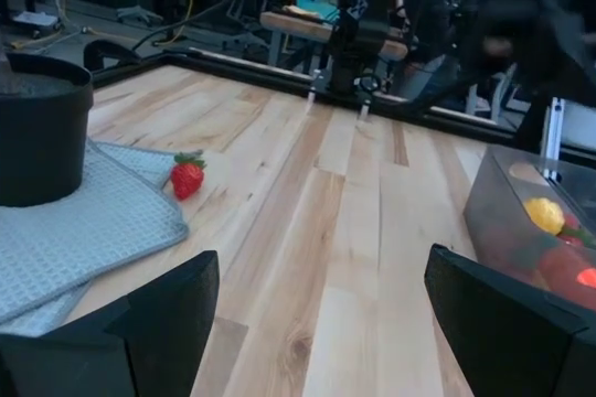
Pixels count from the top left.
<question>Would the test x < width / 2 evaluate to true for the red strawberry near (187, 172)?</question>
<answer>Yes.</answer>
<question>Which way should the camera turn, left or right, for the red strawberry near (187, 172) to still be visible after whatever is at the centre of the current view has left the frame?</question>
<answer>Left.</answer>
